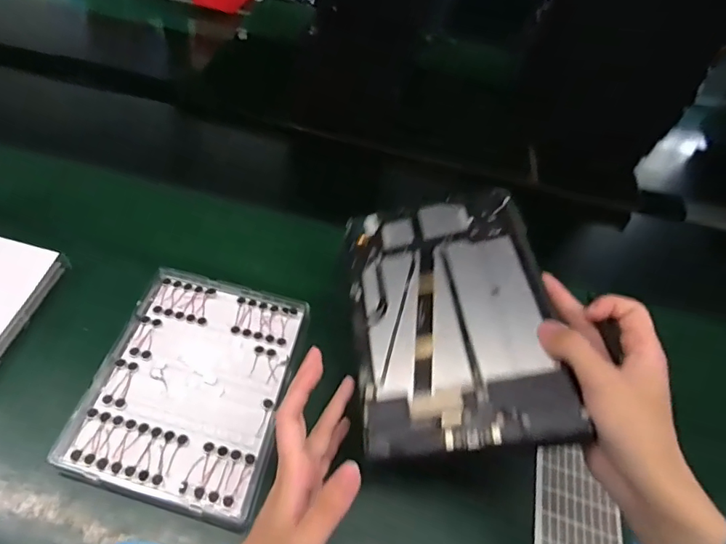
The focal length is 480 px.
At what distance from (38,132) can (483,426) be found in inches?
29.26

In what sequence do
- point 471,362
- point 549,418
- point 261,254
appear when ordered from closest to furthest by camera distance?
1. point 549,418
2. point 471,362
3. point 261,254

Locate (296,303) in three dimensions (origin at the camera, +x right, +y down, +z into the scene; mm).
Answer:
(-72, 33, 494)

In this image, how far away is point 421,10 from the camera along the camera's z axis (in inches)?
25.26

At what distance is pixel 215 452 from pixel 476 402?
8.40 inches

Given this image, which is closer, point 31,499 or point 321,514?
point 321,514

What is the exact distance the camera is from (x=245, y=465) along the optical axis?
38.5 centimetres

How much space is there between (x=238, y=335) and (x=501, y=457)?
26.8 centimetres

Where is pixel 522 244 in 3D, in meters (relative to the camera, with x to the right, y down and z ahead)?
(0.132, -0.024, 0.431)

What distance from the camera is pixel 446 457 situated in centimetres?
45.4

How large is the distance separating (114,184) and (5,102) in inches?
8.96

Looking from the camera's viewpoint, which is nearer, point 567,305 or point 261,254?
point 567,305

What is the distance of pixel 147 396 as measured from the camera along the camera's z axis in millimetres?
404

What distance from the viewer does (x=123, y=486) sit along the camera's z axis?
0.36m

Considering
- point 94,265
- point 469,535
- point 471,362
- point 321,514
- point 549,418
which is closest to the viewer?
point 321,514

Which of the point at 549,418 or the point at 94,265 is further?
the point at 94,265

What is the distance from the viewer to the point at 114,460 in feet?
1.20

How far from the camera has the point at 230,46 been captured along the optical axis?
2.841 feet

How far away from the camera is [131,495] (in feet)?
1.18

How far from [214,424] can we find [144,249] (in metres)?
0.31

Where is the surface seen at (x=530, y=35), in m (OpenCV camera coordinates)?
(0.309, -0.446, 0.951)

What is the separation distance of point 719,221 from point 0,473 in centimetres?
118.4

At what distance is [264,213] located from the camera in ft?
2.27
